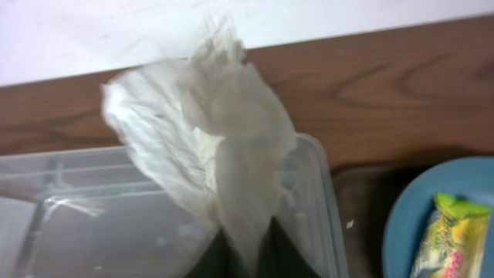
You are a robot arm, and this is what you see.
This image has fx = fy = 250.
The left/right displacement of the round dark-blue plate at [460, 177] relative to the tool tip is 20.2 centimetres right.
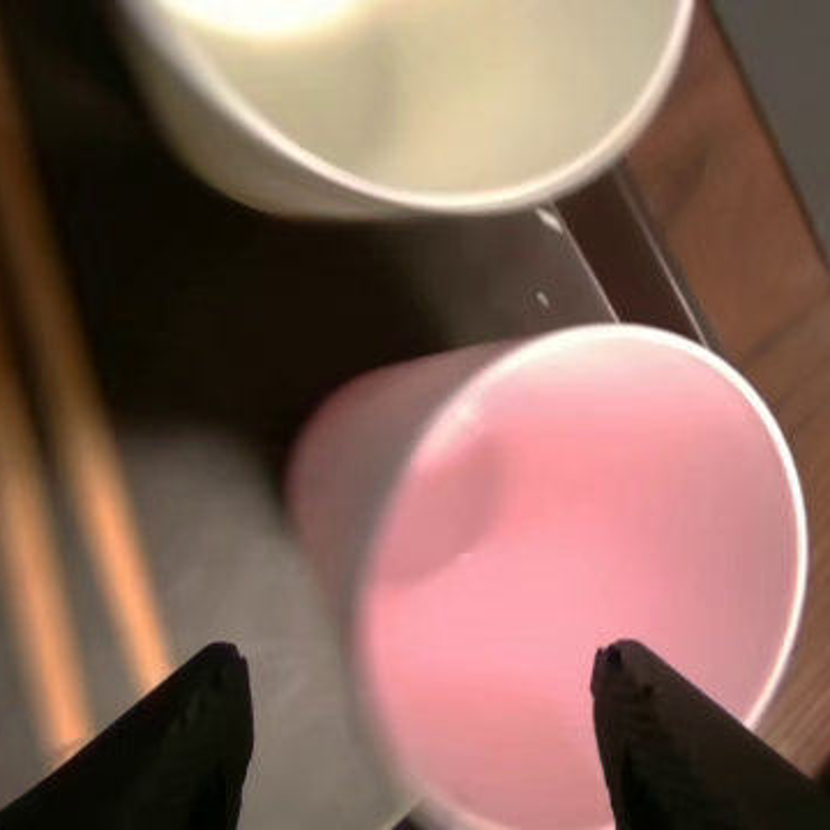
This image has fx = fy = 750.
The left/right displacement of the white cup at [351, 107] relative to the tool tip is 1.4 centimetres left.
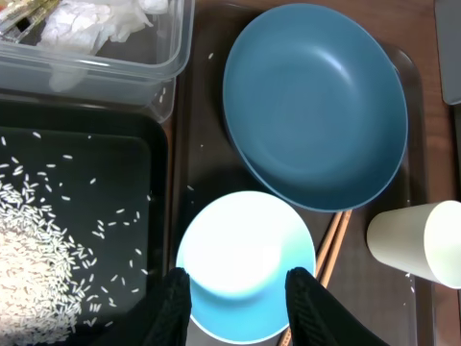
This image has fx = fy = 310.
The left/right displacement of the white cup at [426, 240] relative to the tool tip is 16.4 centimetres right.
